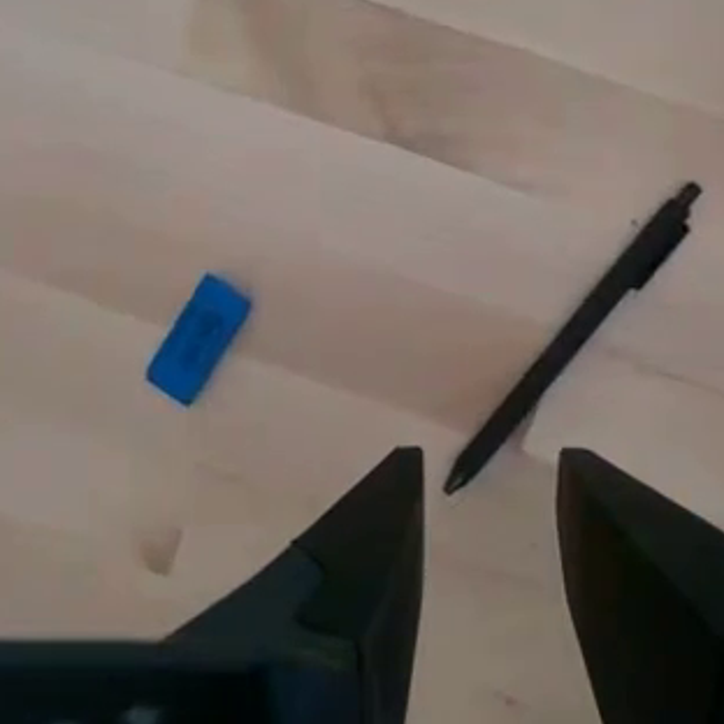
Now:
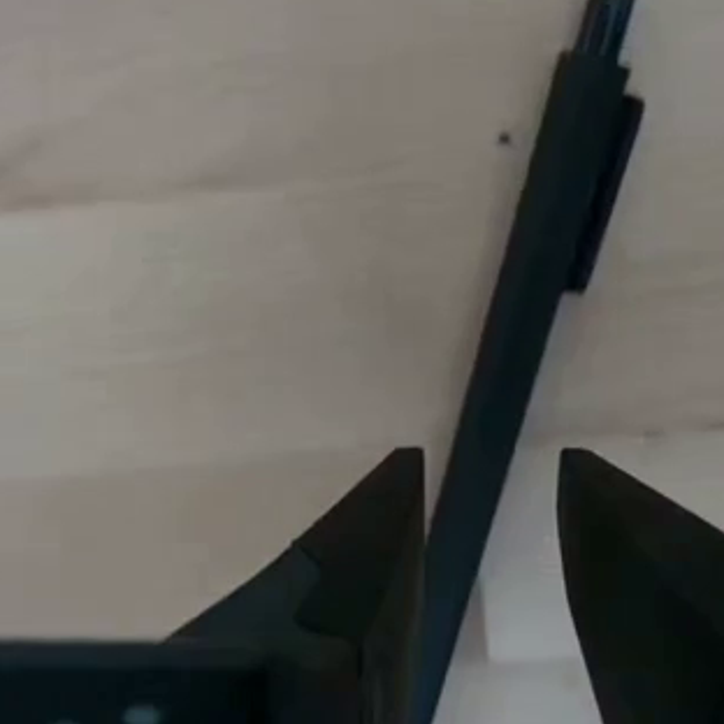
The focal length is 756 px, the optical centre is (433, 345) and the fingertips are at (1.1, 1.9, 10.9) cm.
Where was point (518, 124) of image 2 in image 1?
[641, 218]
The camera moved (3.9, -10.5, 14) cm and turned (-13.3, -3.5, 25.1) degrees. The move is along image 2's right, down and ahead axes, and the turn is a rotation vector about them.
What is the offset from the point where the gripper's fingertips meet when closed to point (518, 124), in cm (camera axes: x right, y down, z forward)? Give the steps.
In image 1: (641, 218)
Lens distortion: small
With the camera's turn undone = (641, 218) rotated by (13.3, 3.5, -25.1) degrees = (588, -69)
Parallax in y = -69 - 124 = -193 px
Pixels from centre = -69 - 345 = -414 px
Depth = (focal length × move down - pixels from centre × move ahead) / parallax = (756 × (-10.5) - (-414) × 14) / (-193) = (-7938 - (-5796)) / (-193) = -2142 / (-193) = 11.1 cm
Right of the camera = (x - centre x) × depth / focal length = (518 - 433) × 11.1 / 756 = 1.2 cm
Down from the camera = (y - centre y) × depth / focal length = (124 - 345) × 11.1 / 756 = -3.2 cm
Offset = (right, down, depth) - fingertips = (1.2, -3.2, 11.1) - (1.1, 1.9, 10.9) = (0.1, -5.1, 0.2) cm
Would the fingertips close on that exact spot? no
